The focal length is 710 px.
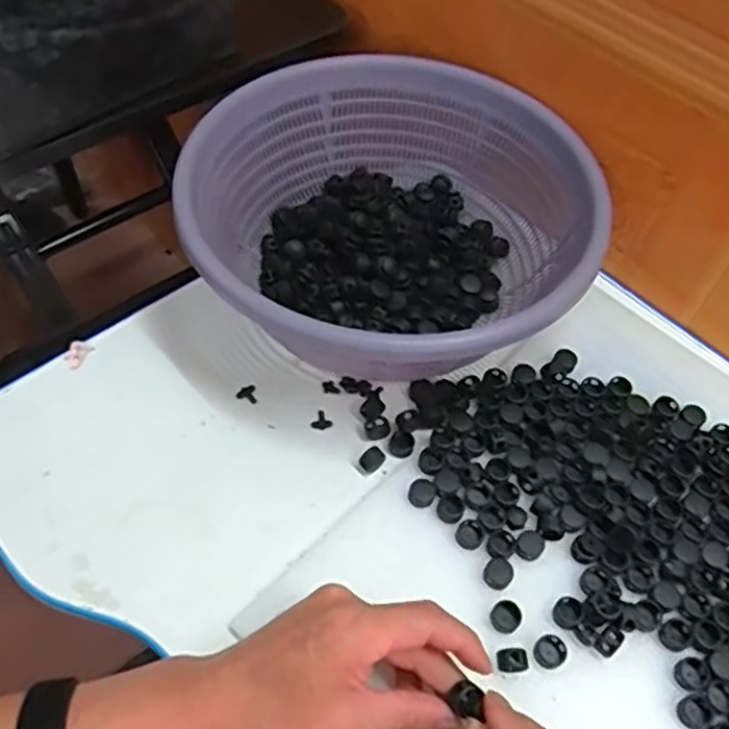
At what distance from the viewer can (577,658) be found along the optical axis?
40.9 centimetres

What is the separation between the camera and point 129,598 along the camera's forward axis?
431 mm

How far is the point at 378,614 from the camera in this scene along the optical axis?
0.349 meters

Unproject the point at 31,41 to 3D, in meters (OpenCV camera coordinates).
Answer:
(-0.226, -0.220, 0.486)

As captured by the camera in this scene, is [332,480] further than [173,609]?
Yes

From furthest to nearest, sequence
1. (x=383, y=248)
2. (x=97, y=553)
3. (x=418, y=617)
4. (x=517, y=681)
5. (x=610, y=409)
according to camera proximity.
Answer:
(x=383, y=248), (x=610, y=409), (x=97, y=553), (x=517, y=681), (x=418, y=617)

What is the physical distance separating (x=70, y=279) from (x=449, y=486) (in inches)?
49.42

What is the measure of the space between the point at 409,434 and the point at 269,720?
0.211 metres

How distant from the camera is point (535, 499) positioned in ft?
1.502

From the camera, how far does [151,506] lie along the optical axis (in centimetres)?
46.3

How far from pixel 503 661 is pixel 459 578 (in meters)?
0.054

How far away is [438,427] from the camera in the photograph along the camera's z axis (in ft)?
1.615

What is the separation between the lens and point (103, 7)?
505mm

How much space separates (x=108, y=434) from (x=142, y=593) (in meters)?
0.114

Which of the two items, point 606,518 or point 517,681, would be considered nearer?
point 517,681

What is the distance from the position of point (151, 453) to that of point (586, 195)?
0.347 metres

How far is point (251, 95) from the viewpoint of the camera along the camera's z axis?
21.37 inches

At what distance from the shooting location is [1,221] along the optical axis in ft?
2.073

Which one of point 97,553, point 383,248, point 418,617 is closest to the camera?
point 418,617

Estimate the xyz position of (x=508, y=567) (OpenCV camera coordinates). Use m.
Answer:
(0.088, 0.123, 0.435)

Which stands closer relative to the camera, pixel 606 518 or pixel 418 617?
pixel 418 617

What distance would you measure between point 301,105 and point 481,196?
17.1cm

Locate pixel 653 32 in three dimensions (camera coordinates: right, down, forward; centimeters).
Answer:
(19.0, -21.8, 47.1)
